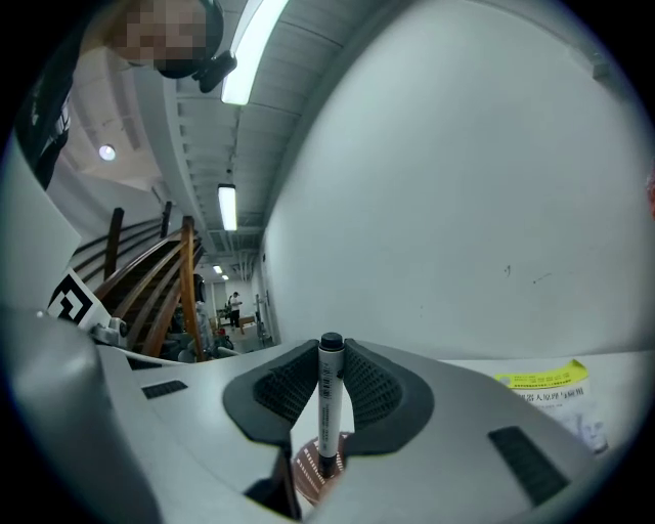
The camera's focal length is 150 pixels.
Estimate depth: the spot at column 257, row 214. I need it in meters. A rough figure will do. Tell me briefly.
3.0 m from the camera.
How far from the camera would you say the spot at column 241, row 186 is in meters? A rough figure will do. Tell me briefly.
Close to 2.1 m.
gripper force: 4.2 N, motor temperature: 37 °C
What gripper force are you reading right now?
My gripper force reads 4.2 N.
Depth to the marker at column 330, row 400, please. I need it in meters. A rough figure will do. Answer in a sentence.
Its depth is about 0.1 m.
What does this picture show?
It shows a gripper's view of a white-barrelled marker with a black cap held upright between two dark fingers, in a bright indoor space.
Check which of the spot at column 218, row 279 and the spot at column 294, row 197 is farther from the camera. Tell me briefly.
Looks like the spot at column 218, row 279.
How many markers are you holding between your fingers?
Just one.
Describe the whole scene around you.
A wide fisheye view looks out over a gripper with dark textured fingers, next to a large plain white wall. A long room stretches away on the left, with wooden railings, bright ceiling lights and a person standing far off. Someone with a blurred-out face leans in at the upper left, and a packet with a yellow-green label lies on the right.
